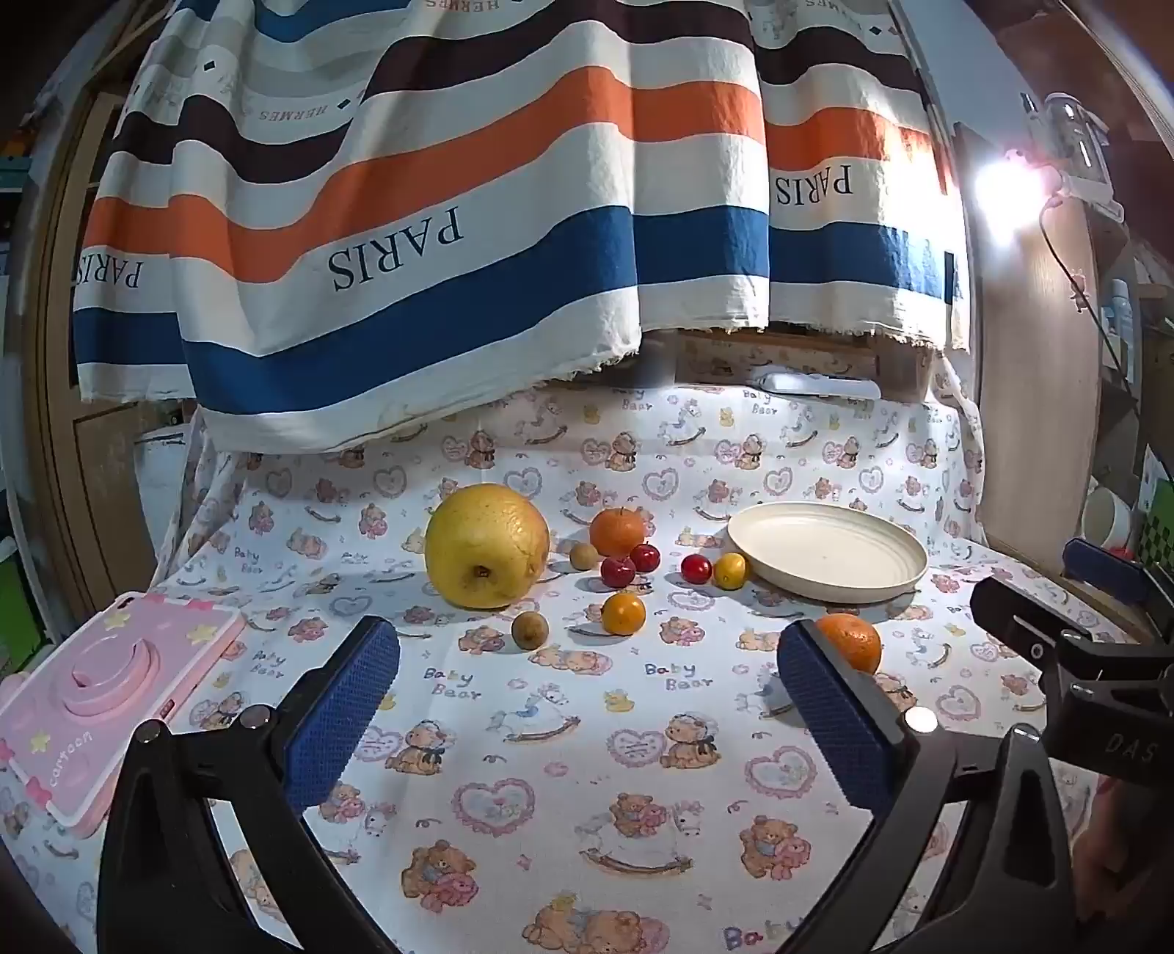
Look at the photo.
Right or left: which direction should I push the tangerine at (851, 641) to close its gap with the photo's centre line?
left
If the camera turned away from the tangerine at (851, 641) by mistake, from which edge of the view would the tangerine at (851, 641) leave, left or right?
right
